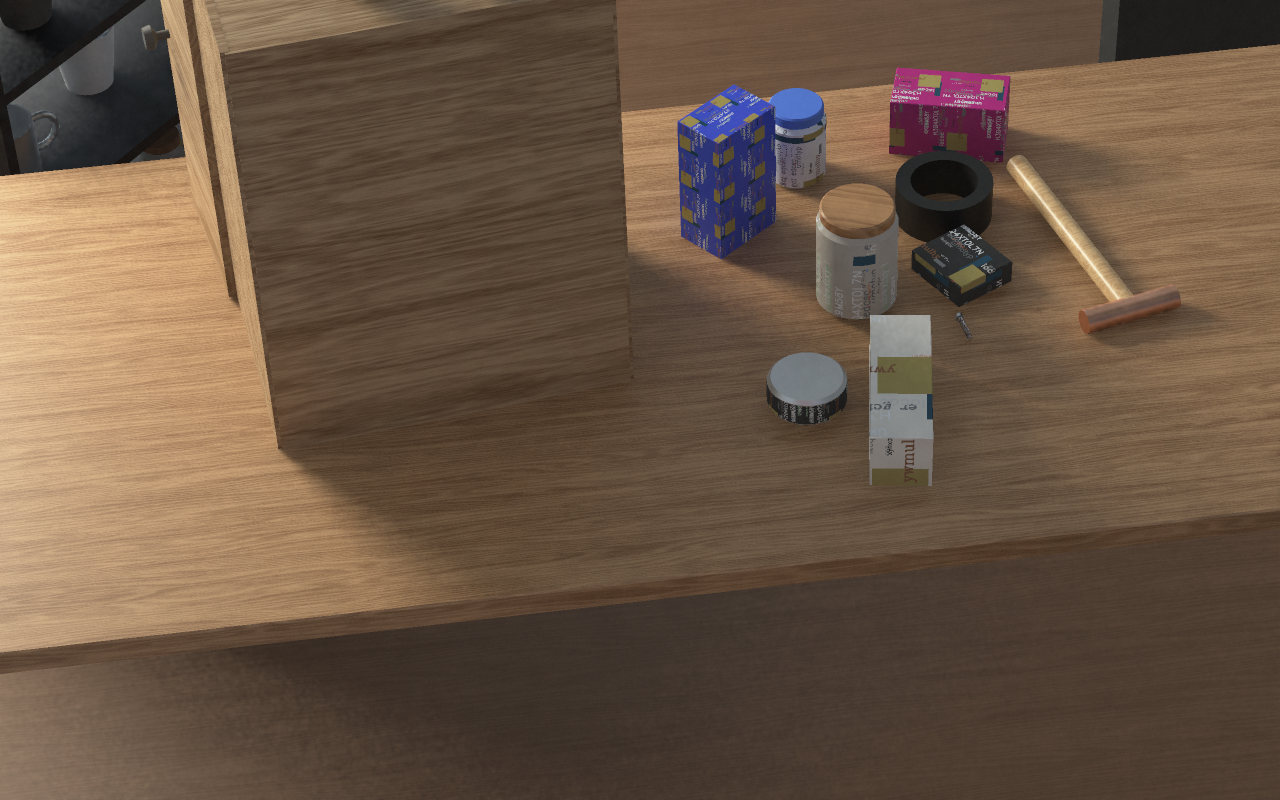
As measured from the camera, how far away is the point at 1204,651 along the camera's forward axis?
4297mm

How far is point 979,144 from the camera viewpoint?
12.212 ft

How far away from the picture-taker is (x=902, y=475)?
3327 mm

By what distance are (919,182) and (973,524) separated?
21.06 inches

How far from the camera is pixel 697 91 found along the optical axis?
5267 millimetres

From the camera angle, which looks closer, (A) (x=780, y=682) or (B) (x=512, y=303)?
(B) (x=512, y=303)

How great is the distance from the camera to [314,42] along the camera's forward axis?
3088mm

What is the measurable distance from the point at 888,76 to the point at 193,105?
2.019m

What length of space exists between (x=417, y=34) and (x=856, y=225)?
0.584m

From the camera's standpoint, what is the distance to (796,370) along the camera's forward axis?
3424mm

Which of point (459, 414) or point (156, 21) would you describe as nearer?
point (459, 414)

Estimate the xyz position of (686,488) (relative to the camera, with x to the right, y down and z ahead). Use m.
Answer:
(0.048, 0.091, 3.345)

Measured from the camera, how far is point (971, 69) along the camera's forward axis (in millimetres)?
5286

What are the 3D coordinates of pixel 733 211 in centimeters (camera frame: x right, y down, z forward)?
(10.4, -20.9, 359.4)

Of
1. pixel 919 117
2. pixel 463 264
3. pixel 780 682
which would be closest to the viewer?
pixel 463 264

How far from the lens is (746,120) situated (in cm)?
354.2

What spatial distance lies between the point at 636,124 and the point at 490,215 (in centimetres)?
57.2
